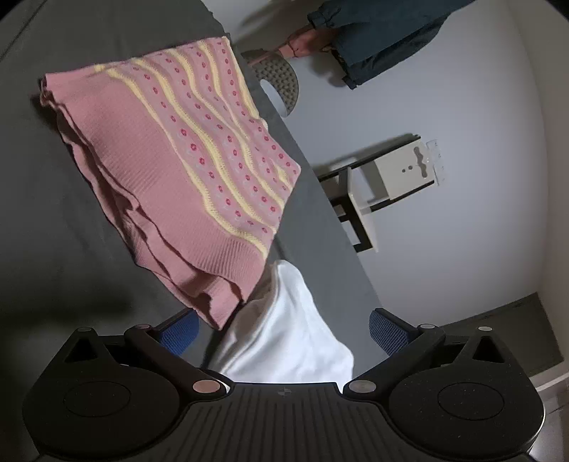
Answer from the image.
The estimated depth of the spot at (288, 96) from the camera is 4.6 feet.
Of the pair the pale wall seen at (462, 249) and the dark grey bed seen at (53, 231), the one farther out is the pale wall.
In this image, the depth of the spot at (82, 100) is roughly 0.4 feet.
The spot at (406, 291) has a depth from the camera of 7.2 feet.
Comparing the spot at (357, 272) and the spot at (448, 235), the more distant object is the spot at (448, 235).
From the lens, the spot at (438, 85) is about 3.8 feet away.
